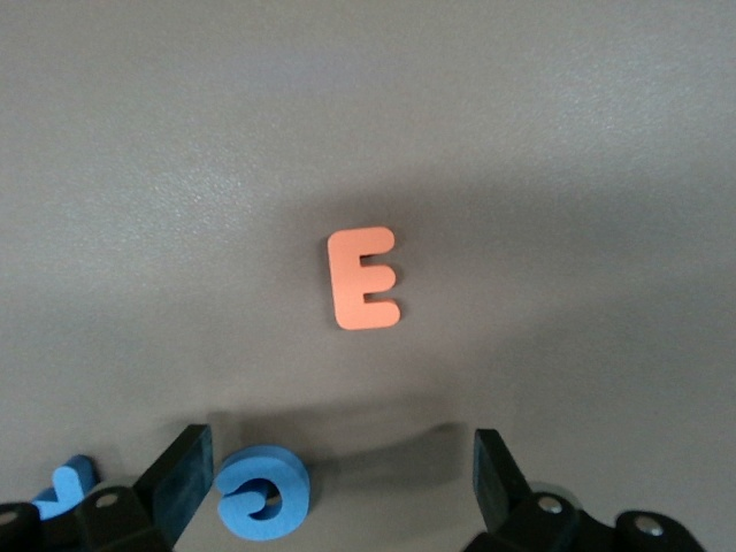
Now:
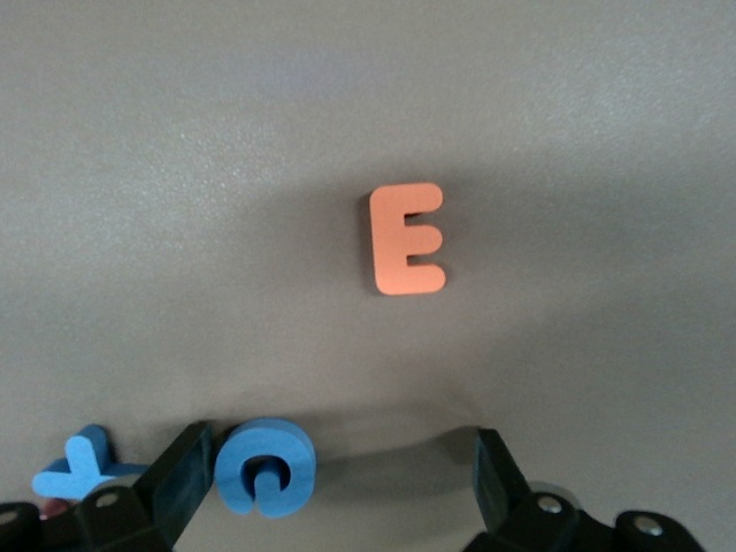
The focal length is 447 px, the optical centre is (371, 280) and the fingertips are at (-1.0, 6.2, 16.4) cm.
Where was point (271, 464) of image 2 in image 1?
[264, 486]
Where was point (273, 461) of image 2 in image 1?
[265, 484]
